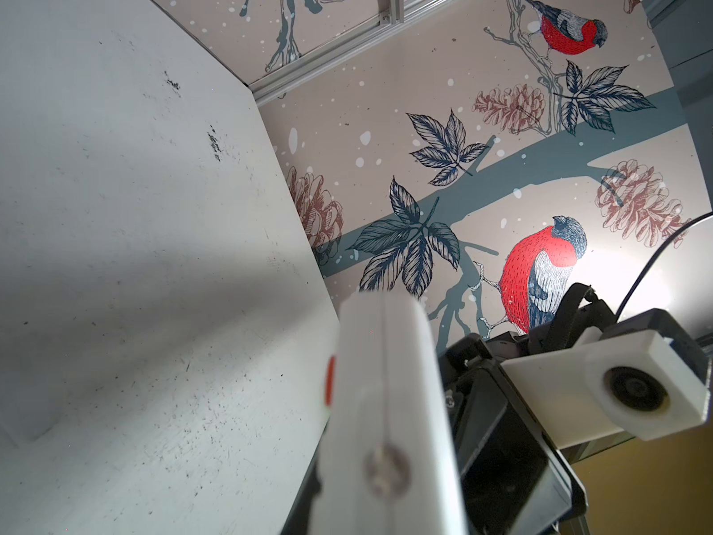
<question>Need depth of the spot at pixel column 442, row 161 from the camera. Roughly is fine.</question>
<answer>77 cm.</answer>
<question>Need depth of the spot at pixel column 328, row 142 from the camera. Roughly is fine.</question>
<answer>83 cm.</answer>
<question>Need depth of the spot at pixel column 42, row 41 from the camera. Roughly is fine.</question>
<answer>29 cm.</answer>
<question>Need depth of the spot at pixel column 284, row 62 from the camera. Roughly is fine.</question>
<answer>78 cm.</answer>
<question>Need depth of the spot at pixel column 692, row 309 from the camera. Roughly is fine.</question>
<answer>69 cm.</answer>
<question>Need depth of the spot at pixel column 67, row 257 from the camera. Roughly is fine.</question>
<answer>25 cm.</answer>
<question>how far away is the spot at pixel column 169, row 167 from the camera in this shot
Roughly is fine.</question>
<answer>39 cm.</answer>
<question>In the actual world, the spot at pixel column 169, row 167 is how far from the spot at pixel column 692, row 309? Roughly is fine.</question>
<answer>112 cm.</answer>
